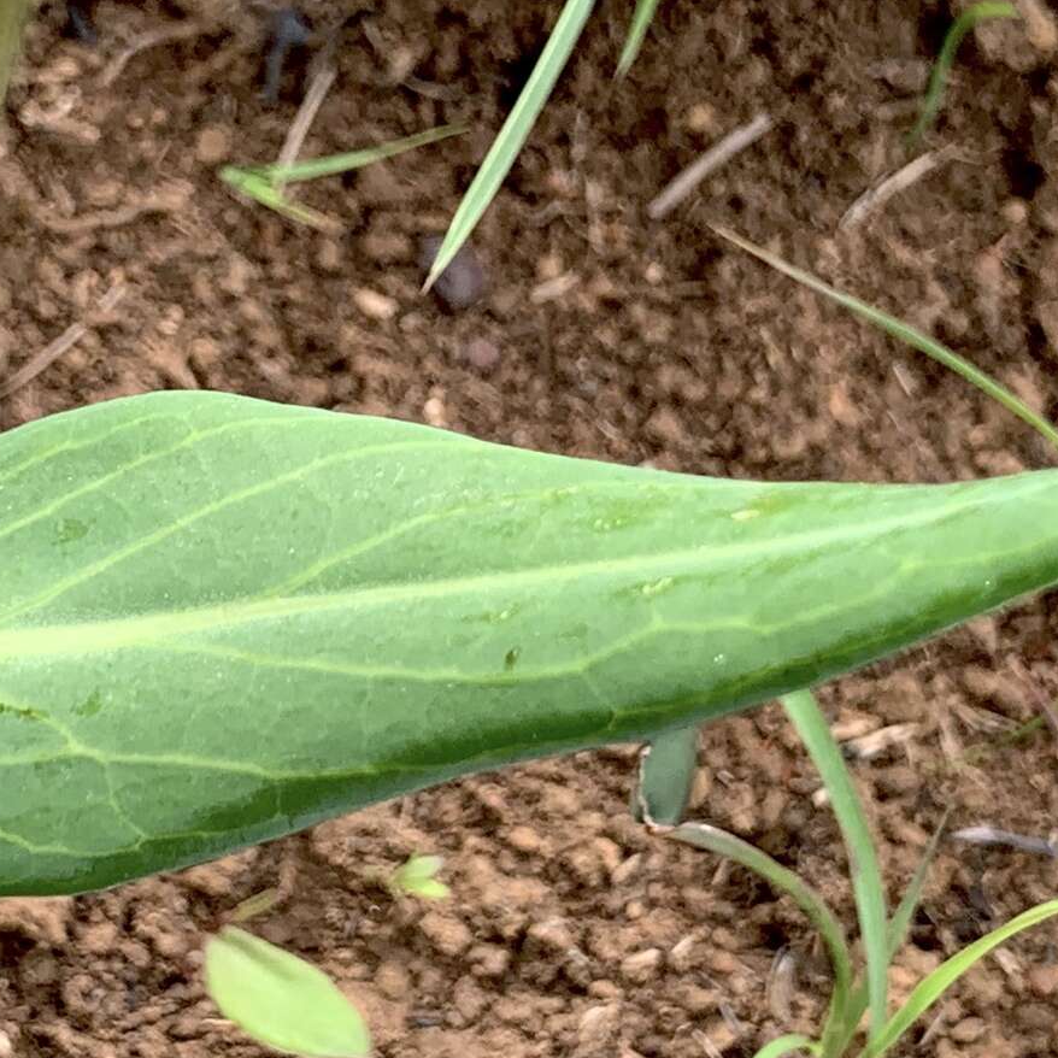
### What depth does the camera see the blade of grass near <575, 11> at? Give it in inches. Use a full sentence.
The z-distance from the camera to the blade of grass near <575, 11> is 7.5 in.

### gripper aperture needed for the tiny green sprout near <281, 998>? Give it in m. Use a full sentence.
The real-world width of the tiny green sprout near <281, 998> is close to 0.007 m.

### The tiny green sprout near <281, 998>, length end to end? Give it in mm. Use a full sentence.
From one end to the other, the tiny green sprout near <281, 998> is roughly 14 mm.

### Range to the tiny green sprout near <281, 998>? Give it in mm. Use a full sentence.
From the viewpoint of this photo, the tiny green sprout near <281, 998> is 184 mm away.

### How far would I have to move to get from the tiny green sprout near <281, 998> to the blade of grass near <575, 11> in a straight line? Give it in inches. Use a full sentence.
The actual distance between the tiny green sprout near <281, 998> and the blade of grass near <575, 11> is close to 3.0 in.

